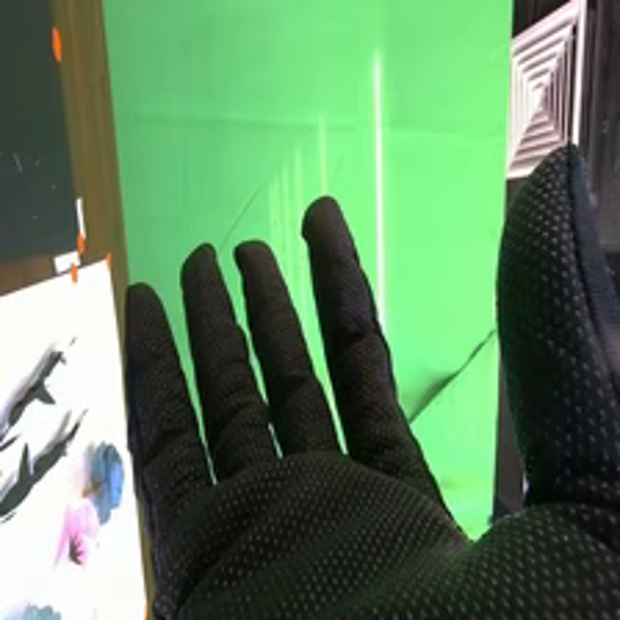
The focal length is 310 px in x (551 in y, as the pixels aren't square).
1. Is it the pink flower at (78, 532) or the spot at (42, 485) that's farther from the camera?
the pink flower at (78, 532)
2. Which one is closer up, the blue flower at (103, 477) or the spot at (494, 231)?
the blue flower at (103, 477)
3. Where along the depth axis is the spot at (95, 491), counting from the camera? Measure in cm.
around 34.6 cm
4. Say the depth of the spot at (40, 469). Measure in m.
around 0.272 m
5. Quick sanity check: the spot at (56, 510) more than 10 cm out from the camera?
yes
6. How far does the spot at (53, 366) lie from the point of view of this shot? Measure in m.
around 0.288 m
